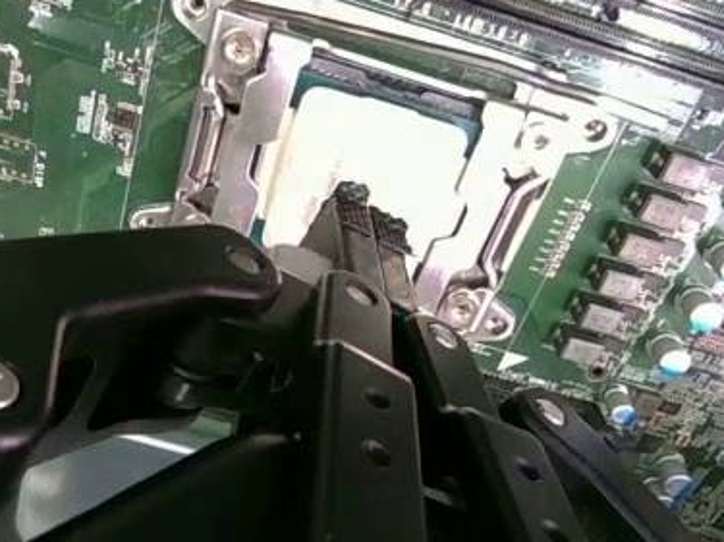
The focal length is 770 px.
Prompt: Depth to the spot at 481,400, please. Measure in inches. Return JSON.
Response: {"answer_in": 4.4}

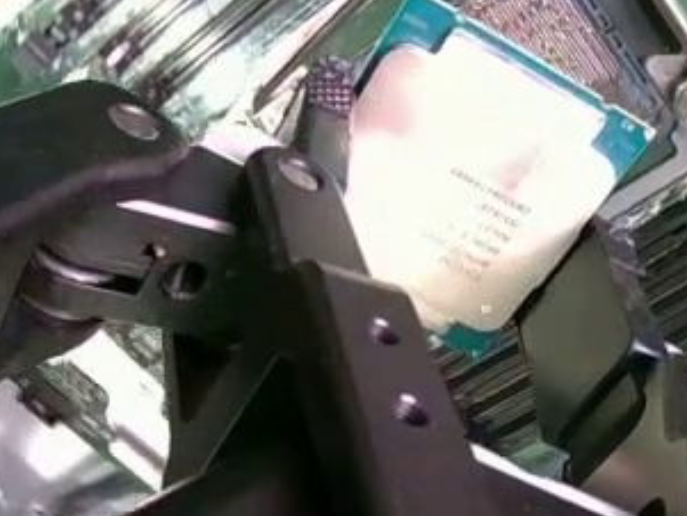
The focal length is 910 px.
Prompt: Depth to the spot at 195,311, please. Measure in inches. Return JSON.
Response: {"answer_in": 4.2}

